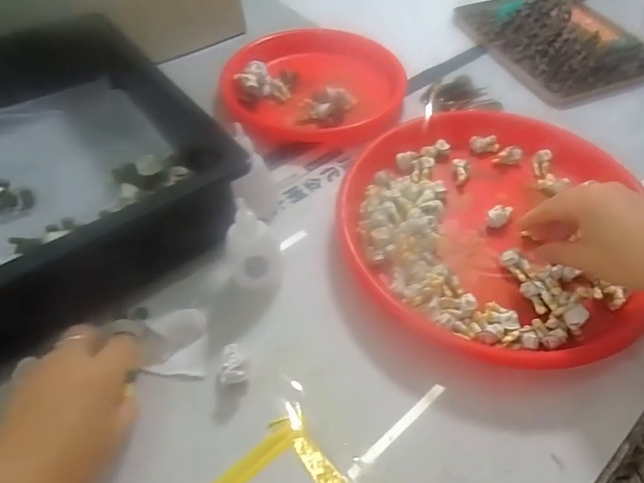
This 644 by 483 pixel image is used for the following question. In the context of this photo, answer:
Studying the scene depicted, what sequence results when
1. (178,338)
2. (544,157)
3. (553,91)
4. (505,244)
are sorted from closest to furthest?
(178,338) < (505,244) < (544,157) < (553,91)

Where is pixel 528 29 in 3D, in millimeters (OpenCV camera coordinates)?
(304, -311, 633)

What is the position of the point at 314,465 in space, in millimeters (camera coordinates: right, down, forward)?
(-4, 150, 307)

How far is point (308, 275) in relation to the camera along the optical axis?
1.319 feet

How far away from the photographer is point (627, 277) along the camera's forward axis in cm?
27.6

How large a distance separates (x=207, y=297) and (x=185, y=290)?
1.9 centimetres

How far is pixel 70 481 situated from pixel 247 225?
18.8 centimetres

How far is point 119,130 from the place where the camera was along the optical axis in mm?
530

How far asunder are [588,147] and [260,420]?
42.0 cm

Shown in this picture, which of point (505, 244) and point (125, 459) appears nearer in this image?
point (125, 459)

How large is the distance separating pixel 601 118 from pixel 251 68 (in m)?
0.468

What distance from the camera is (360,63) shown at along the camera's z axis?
57.7cm

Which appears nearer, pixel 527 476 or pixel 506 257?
pixel 527 476

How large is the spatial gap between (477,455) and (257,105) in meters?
0.440

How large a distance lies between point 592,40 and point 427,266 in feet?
1.466

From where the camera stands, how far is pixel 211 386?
34.9 cm

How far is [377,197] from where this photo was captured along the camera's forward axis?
17.25 inches

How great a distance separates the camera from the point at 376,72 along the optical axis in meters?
0.568

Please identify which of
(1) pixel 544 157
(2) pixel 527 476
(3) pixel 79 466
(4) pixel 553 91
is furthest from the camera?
(4) pixel 553 91

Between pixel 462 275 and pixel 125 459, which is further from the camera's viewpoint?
pixel 462 275

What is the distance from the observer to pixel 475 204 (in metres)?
0.449

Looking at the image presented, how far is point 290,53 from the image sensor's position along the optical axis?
22.87 inches

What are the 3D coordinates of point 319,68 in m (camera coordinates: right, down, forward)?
(-0.001, -0.221, 0.580)
